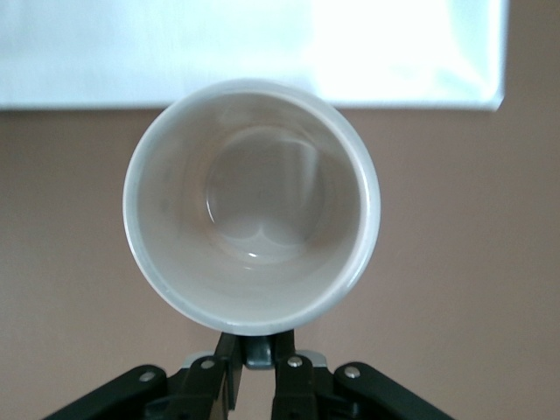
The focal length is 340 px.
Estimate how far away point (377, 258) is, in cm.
24.6
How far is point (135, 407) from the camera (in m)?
0.10
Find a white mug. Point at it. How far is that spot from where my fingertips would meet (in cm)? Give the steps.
Where the fingertips would meet: pixel (259, 334), depth ~ 16.4 cm
White mug: pixel (251, 203), depth ~ 20.5 cm
Ahead = object depth - fingertip depth = 20.5 - 16.4 = 4.1 cm
Right of the fingertips ~ -0.8 cm
Down from the fingertips ~ -6.5 cm
Distance = sqrt(ahead**2 + right**2 + down**2) = sqrt(4.1**2 + (-0.8)**2 + (-6.5)**2) = 7.7 cm
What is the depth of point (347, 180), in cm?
14.6
